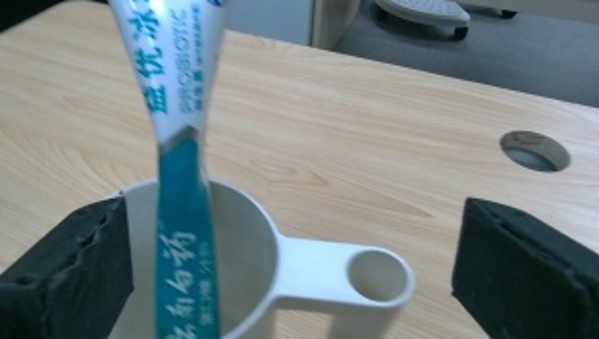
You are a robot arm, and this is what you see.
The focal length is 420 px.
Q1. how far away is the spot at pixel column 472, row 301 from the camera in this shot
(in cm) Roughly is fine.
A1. 9 centimetres

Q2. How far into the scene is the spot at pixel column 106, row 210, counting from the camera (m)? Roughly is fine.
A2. 0.08 metres

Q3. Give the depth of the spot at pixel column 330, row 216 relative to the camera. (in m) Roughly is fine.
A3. 0.28 metres

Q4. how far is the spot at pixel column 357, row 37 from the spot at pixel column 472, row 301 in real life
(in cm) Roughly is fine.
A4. 181 centimetres

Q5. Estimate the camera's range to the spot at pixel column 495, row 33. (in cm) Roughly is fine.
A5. 187 centimetres

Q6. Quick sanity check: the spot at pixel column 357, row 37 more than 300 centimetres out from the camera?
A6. nope

